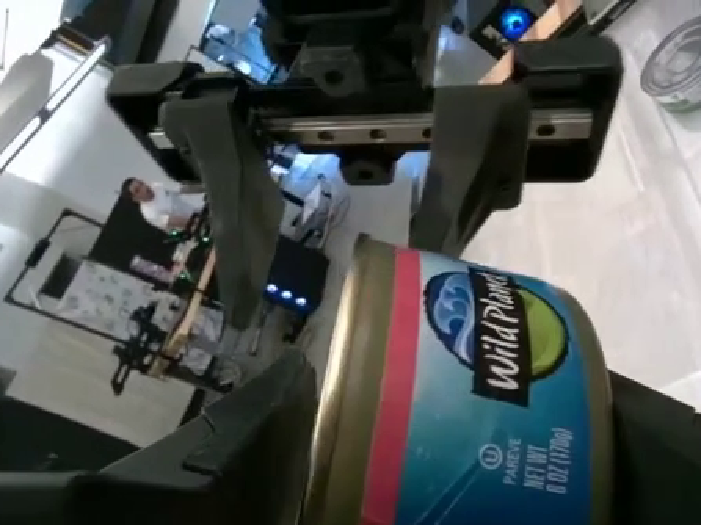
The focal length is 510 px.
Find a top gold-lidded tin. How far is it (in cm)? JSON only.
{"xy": [463, 423], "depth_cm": 7.6}
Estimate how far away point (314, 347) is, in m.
3.484
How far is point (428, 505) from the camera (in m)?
0.072
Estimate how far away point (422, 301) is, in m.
0.086
